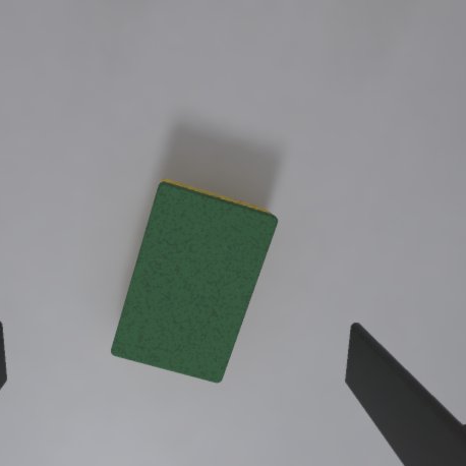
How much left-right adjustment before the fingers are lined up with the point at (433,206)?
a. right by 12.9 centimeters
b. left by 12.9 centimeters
a.
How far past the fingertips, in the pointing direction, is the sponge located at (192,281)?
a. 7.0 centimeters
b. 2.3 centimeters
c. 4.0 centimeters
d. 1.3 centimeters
a.
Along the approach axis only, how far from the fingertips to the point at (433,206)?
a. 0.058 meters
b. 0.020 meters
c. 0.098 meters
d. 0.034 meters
c.
